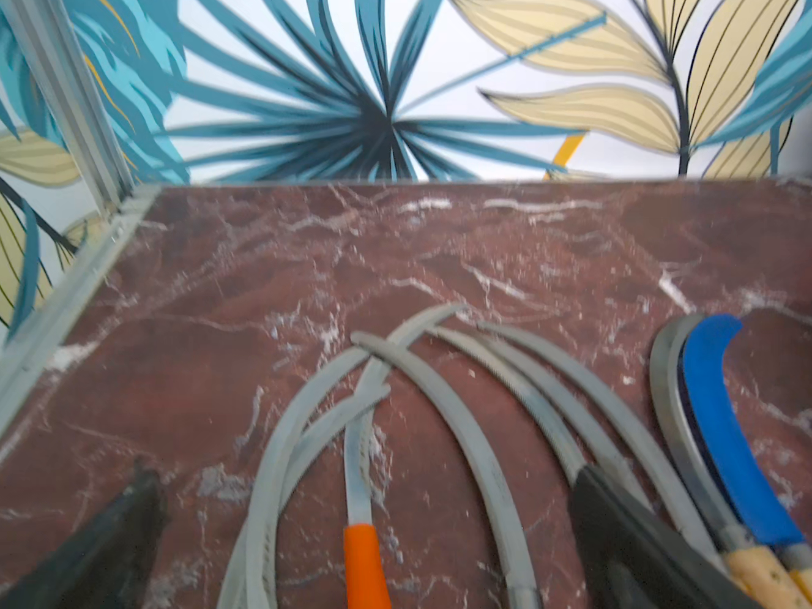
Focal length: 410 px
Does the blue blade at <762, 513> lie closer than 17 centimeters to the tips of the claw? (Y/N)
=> N
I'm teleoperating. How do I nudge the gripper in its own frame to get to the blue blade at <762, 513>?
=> 19.7 centimeters to the right, 11.4 centimeters down, 6.5 centimeters forward
